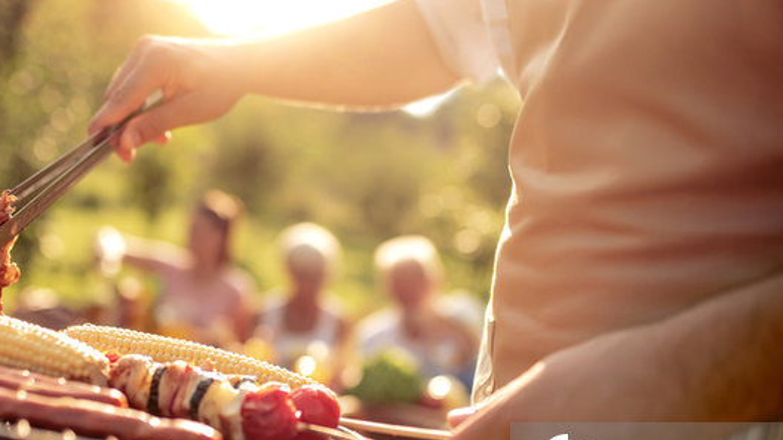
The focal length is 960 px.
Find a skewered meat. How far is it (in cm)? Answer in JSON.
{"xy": [223, 402], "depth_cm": 59.0}
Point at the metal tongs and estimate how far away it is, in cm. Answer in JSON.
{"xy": [55, 182], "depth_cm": 69.7}
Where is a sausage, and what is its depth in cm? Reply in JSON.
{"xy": [8, 402], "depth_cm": 50.7}
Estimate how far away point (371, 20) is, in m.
0.813
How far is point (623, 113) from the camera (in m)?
0.582
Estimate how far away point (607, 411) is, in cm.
48.0
